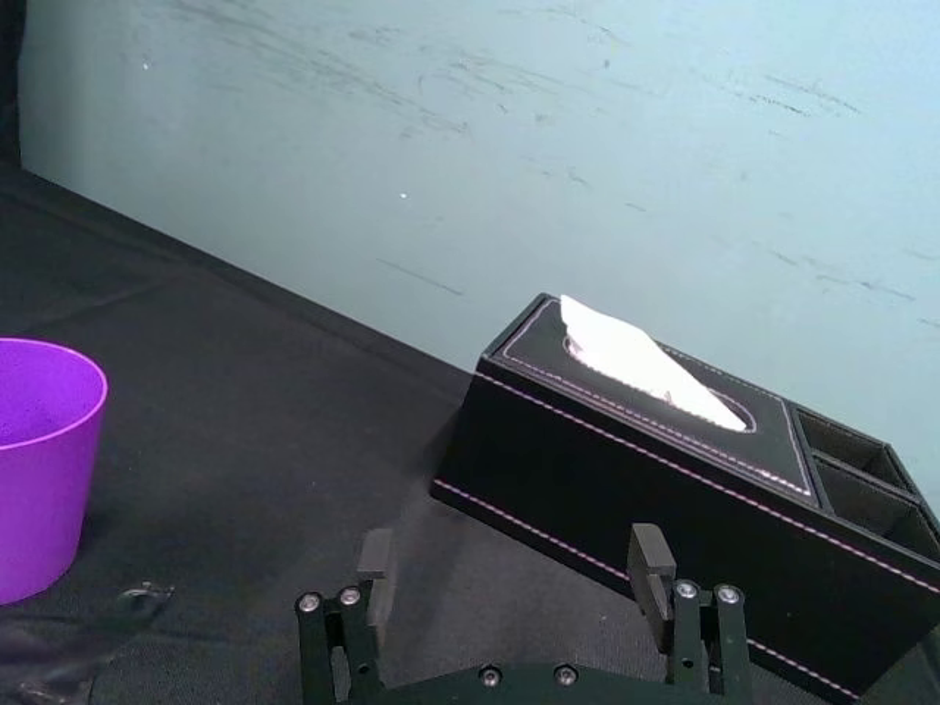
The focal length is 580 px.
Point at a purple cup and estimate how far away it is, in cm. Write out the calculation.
Position in the image: (53, 389)
Edge pixels: (53, 344), (53, 582)
Size in pixels = 582 − 344 = 238 px
True size ≈ 9.0 cm
Distance = focal length × true size / size in pixels = 580 × 9.0 / 238 = 21.9 cm
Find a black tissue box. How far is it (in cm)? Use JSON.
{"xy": [801, 510], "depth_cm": 25.4}
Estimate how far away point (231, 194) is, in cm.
77.9
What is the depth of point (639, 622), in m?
0.294
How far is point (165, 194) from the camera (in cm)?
81.6
